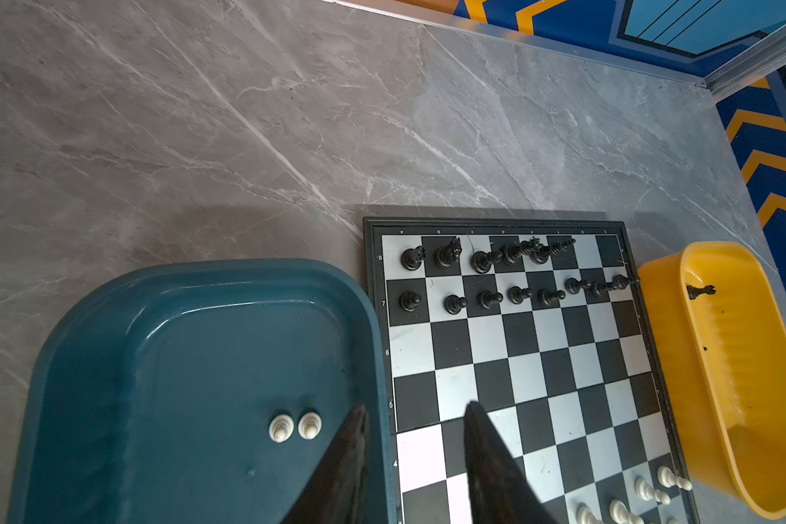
If an object sitting exactly at the photo's centre swapped places with the dark blue plastic tray at x=196, y=348, which way would the dark blue plastic tray at x=196, y=348 move, left or right?

right

If only the left half of the picture were kept, would the white pawn at x=669, y=479 be cropped out?

yes

If only the white pawn at x=669, y=479 can be moved, which way, left or right, should it go in the camera image to line up with the gripper?

left

